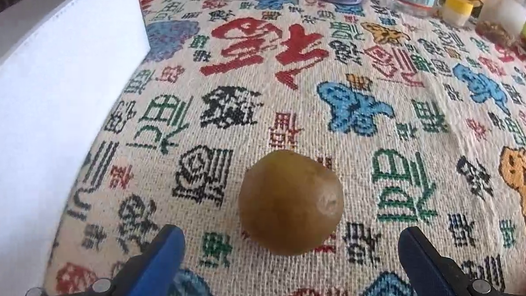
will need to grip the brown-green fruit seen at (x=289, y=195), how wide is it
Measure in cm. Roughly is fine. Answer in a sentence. The brown-green fruit seen at (x=289, y=195) is approximately 5 centimeters in width.
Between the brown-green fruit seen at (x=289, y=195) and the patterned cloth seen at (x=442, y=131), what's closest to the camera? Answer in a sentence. Between the brown-green fruit seen at (x=289, y=195) and the patterned cloth seen at (x=442, y=131), the one closer to the camera is the brown-green fruit.
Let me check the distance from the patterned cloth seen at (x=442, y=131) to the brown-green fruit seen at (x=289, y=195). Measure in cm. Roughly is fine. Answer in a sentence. As the crow flies, the patterned cloth seen at (x=442, y=131) to the brown-green fruit seen at (x=289, y=195) is 15 centimeters.
